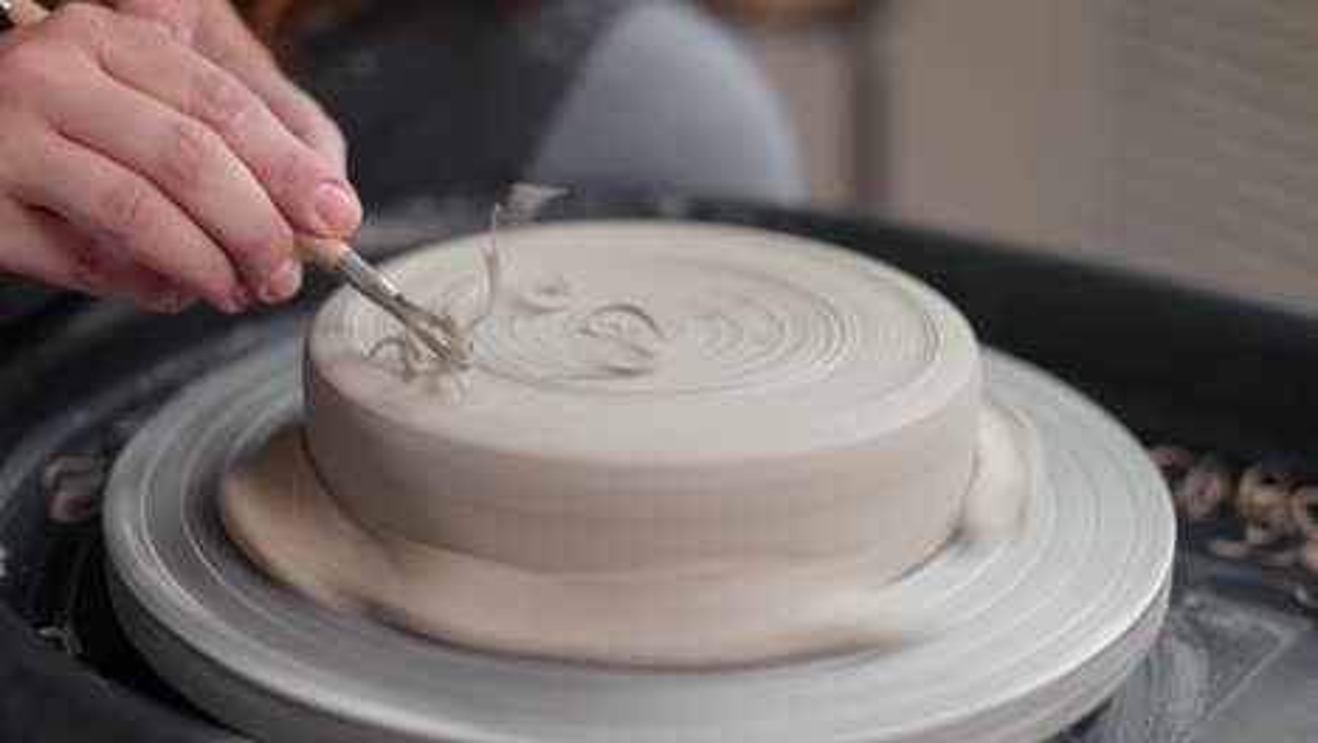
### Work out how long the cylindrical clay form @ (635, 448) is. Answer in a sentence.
It's 0.225 m long.

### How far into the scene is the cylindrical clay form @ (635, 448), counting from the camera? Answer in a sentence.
The camera is 0.705 m from the cylindrical clay form @ (635, 448).

